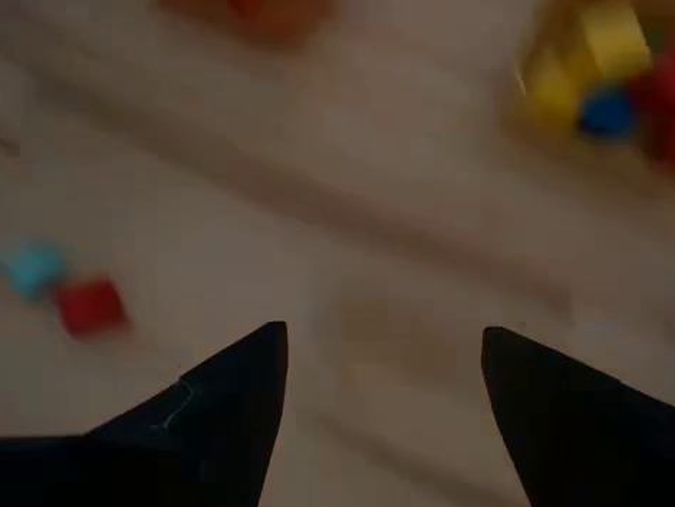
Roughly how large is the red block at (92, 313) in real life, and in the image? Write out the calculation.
Real size ≈ 3.4 cm
Opposite edges: (83, 282), (98, 331)
Size in pixels = √((98 − 83)² + (331 − 282)²) = 51 px
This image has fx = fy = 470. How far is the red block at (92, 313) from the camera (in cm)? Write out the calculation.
Distance = focal length × real size ÷ size in pixels = 470 × 3.4 ÷ 51 = 31.3 cm
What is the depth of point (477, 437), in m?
0.30
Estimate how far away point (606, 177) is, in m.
0.31
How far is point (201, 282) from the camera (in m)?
0.32
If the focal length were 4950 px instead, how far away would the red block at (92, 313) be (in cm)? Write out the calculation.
Distance = focal length × real size ÷ size in pixels = 4950 × 3.4 ÷ 51 = 330.0 cm
